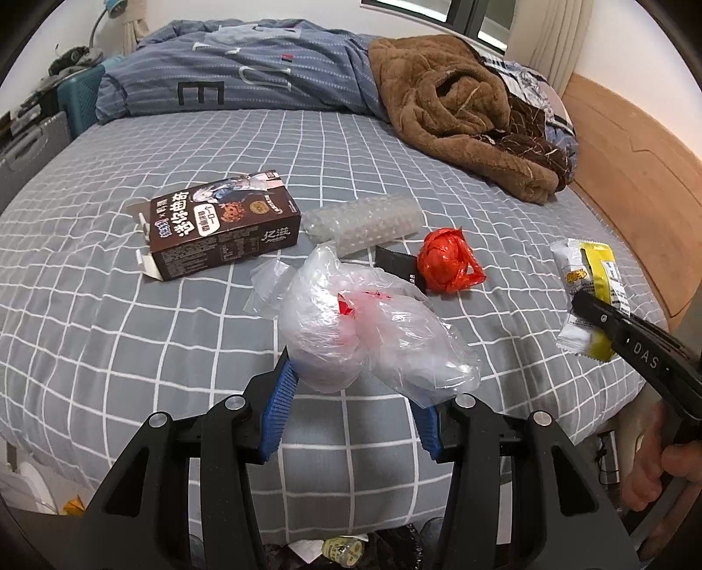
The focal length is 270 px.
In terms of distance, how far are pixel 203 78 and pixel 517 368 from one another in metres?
0.939

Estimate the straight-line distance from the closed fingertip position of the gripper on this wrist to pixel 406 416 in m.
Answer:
0.094

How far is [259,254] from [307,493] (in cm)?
22.4

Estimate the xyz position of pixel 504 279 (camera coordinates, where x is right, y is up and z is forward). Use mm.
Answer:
(215, 12, 328)

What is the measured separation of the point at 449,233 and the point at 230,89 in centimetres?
72.5

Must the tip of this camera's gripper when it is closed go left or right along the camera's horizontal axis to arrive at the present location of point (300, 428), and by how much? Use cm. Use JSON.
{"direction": "left", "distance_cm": 3.3}

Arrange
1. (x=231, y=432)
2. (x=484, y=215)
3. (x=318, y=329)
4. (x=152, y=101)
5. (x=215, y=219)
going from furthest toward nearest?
(x=152, y=101), (x=484, y=215), (x=215, y=219), (x=318, y=329), (x=231, y=432)

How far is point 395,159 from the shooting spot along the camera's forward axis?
520mm

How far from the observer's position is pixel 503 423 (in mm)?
65

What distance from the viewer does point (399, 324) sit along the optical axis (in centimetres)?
8.5

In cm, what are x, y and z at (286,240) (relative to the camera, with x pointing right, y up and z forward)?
(-6.4, 4.9, 27.2)

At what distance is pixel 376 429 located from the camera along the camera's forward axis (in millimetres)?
176

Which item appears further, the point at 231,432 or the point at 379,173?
the point at 379,173

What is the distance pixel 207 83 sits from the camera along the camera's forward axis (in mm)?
520

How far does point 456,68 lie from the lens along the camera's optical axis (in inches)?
21.01

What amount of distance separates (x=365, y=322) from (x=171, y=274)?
0.218m

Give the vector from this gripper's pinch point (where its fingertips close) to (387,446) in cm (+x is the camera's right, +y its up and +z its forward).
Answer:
(2.8, -8.0, 3.9)

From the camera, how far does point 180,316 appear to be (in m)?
0.204

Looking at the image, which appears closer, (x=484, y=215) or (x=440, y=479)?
(x=440, y=479)

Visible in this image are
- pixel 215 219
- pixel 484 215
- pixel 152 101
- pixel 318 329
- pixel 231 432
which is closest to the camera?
pixel 231 432

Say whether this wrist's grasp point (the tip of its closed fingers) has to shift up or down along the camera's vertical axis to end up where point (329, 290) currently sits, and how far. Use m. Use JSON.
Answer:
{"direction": "up", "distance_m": 0.034}

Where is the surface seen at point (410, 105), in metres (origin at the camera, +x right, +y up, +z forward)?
(0.166, 0.486, 0.584)

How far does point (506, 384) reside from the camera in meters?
0.218

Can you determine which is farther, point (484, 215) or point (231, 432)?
point (484, 215)

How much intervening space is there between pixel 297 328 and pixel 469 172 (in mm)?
649

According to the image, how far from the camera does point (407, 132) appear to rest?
0.591 meters

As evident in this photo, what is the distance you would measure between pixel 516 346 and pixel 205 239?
0.332m
